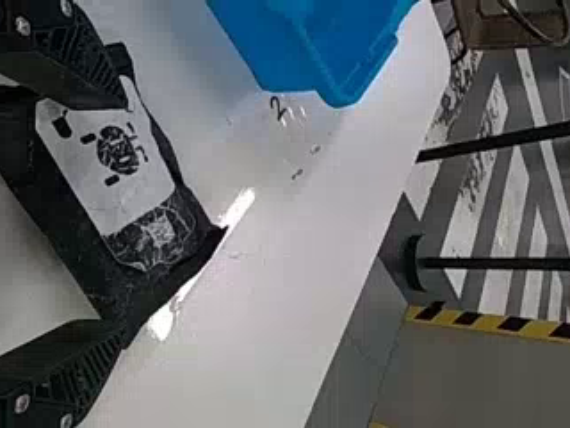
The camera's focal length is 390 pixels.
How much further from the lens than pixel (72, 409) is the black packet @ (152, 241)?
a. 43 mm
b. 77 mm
b.

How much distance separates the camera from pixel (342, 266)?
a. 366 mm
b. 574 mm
a.

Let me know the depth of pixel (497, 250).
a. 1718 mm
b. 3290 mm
b.

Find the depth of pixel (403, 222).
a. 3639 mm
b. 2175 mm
b.

